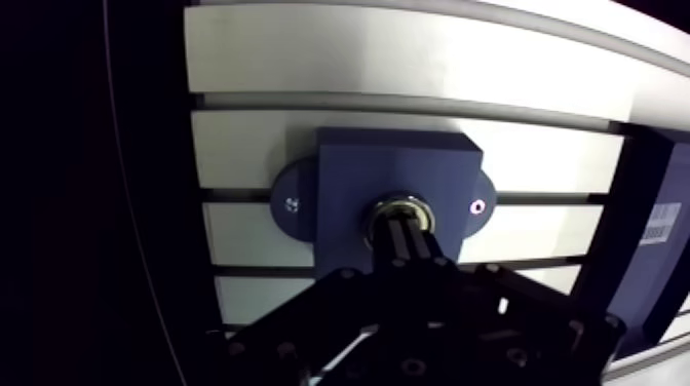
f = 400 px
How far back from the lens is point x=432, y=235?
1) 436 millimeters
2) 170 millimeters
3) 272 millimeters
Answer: 2
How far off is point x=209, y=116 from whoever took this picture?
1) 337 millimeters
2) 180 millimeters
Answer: 2
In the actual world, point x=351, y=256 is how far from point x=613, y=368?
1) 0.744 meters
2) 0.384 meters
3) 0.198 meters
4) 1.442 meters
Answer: 2
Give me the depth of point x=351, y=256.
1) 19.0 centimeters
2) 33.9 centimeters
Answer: 1
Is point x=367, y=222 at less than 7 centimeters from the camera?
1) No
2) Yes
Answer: 1
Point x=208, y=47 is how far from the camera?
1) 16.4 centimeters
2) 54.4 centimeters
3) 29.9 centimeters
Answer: 1
